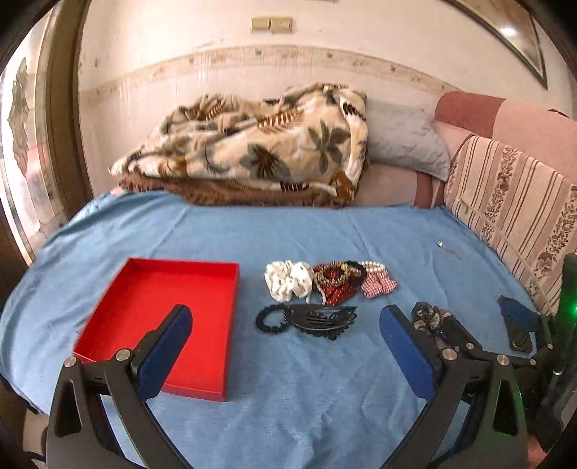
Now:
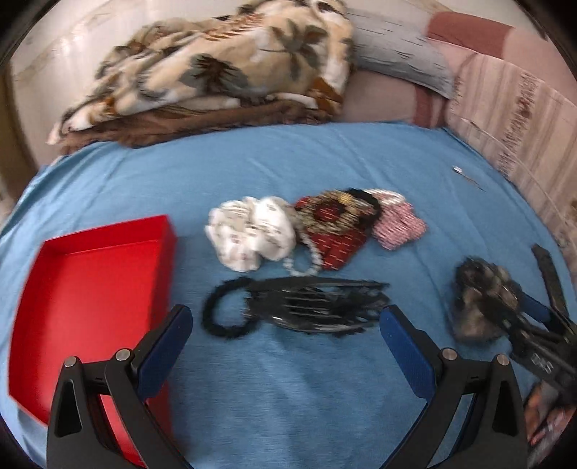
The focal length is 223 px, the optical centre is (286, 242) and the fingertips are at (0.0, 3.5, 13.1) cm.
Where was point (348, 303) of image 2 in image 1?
[337, 319]
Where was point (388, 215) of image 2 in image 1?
[371, 278]
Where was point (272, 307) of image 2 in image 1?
[297, 318]
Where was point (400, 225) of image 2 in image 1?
[378, 284]
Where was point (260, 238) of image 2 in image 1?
[294, 284]
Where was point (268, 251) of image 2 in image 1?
[297, 291]
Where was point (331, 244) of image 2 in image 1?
[333, 291]
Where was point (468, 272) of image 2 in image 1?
[417, 311]
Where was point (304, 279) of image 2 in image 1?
[315, 306]
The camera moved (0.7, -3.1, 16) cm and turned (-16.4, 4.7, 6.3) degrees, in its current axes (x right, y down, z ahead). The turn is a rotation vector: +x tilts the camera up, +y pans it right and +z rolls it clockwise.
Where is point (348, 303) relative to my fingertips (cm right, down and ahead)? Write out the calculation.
Match in image 1: (337, 319)
Lens distortion: too large to triangulate
Depth ≈ 15.4 cm
Right of the camera ≈ 4.5 cm
Down from the camera ≈ 4.4 cm
From the fingertips = (right, down, depth) - fingertips = (4.5, 4.4, 15.4) - (0.0, 3.5, 13.1) = (4.5, 0.9, 2.3) cm
Would closing now pinch that exact spot? no
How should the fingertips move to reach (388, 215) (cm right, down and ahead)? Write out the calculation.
Match in image 1: (371, 278)
Lens distortion: small
Corrected for the turn = (371, 278) rotated by (16.4, -4.7, -6.3) degrees = (350, 205)
Disparity in x = 350 - 388 = -38 px
Pixels from centre = 350 - 286 = 64 px
Depth = (focal length × move right - pixels from centre × move ahead) / disparity = (223 × 0.7 - 64 × 16) / (-38) = (156.1 - 1024) / (-38) = -867.9 / (-38) = 22.8 cm
Right of the camera ≈ 11.5 cm
Down from the camera ≈ -3.1 cm
From the fingertips = (right, down, depth) - fingertips = (11.5, -3.1, 22.8) - (0.0, 3.5, 13.1) = (11.5, -6.6, 9.7) cm
Would closing now pinch that exact spot? no
